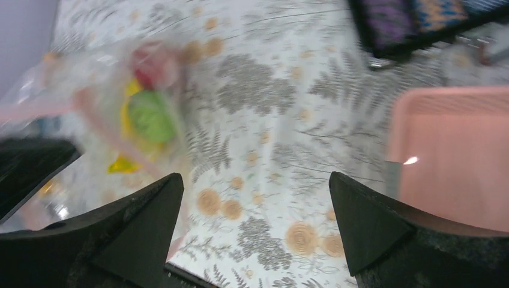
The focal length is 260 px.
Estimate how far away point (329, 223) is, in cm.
32.4
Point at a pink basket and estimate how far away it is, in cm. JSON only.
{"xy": [449, 126], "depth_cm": 27.9}
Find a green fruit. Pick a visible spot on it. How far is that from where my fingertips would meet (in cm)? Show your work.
Where the fingertips would meet: at (255, 178), depth: about 14.9 cm
Green fruit: at (152, 124), depth: about 34.1 cm
Ahead = object depth - fingertip depth = 34.1 - 14.9 = 19.2 cm
Right of the fingertips: about -13.6 cm
Down from the fingertips: about -4.8 cm
Total distance = sqrt(ahead^2 + right^2 + down^2) = sqrt(19.2^2 + (-13.6)^2 + (-4.8)^2) = 24.0 cm
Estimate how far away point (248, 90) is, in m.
0.377
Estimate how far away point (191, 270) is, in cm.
39.7
